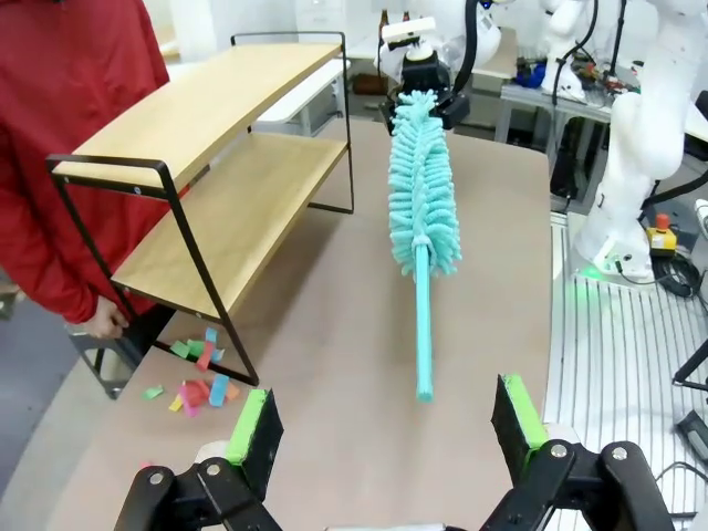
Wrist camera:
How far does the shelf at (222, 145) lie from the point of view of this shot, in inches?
roughly 13.9 in
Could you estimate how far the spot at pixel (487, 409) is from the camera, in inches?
roughly 19.9 in
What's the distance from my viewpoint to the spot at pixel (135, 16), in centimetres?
roughly 54.8 cm
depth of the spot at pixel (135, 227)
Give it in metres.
roughly 0.685 m
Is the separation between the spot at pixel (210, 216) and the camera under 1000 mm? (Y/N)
Y
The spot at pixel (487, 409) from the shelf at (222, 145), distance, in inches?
roughly 18.0 in
